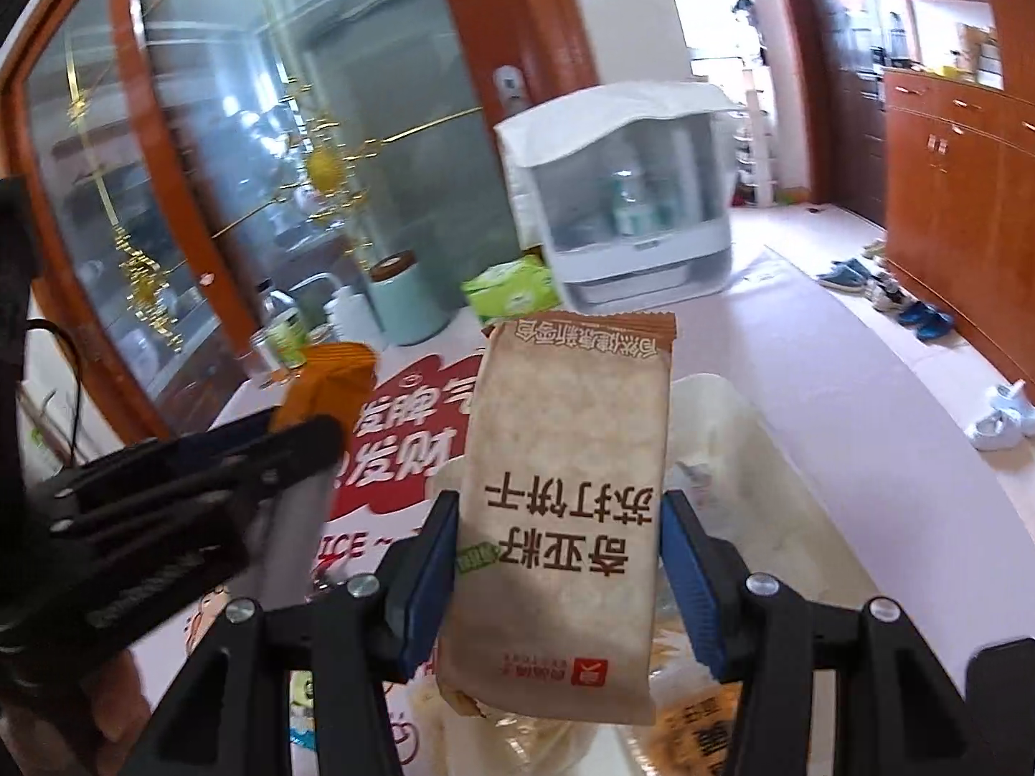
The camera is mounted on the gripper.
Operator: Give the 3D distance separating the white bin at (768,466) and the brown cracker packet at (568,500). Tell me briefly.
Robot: Around 22.2 cm, point to point.
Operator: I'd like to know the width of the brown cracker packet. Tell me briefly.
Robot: Best guess: 5.3 cm.
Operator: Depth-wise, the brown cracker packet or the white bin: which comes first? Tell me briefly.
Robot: The brown cracker packet is in front.
